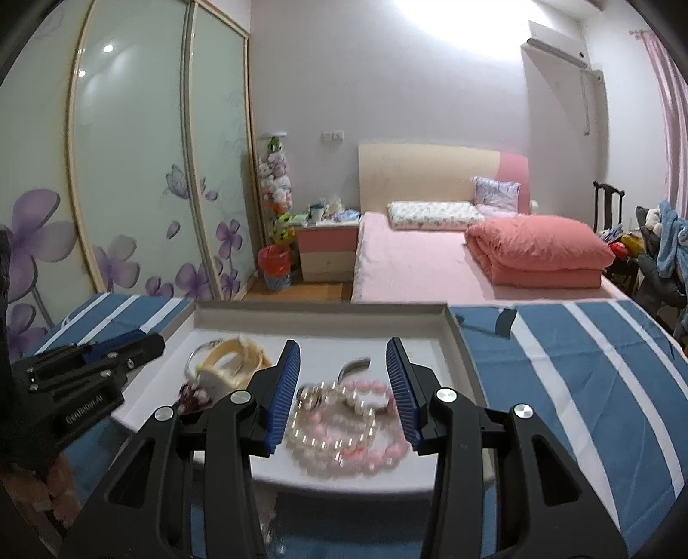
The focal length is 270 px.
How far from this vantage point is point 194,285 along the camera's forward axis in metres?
1.34

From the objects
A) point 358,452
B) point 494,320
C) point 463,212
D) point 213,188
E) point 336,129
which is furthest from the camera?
point 336,129

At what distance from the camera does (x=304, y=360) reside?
25.7 centimetres

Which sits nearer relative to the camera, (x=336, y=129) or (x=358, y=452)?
(x=358, y=452)

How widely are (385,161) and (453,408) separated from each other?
6.592 feet

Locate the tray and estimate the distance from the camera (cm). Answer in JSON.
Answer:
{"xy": [320, 316], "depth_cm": 29.7}

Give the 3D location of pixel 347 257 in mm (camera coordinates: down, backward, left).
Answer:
(-150, -1883, -27)

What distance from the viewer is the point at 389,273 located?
1.12 meters

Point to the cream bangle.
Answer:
(230,361)

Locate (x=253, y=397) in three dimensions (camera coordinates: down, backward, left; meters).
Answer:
(0.037, -0.074, 0.028)

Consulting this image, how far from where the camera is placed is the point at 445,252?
4.227 ft

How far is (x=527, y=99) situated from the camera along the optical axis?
144.1cm

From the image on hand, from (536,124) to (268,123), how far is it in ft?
7.43

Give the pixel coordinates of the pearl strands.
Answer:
(344, 426)

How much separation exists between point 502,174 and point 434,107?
2.439 ft

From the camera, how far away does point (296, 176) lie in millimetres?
1995

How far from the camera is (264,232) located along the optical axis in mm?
2179

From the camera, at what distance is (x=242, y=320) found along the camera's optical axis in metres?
0.30

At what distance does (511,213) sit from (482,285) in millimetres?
1091

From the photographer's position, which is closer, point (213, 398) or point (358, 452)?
point (358, 452)
